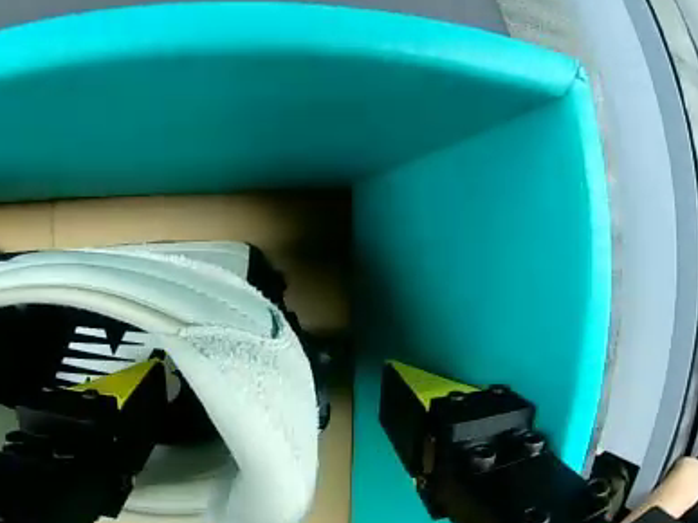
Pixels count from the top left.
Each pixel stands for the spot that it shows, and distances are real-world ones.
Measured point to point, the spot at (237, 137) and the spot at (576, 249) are 3.0in apart.
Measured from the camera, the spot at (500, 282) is 3.5in away.
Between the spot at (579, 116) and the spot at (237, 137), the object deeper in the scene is the spot at (237, 137).
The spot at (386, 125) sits 3.1in from the camera.
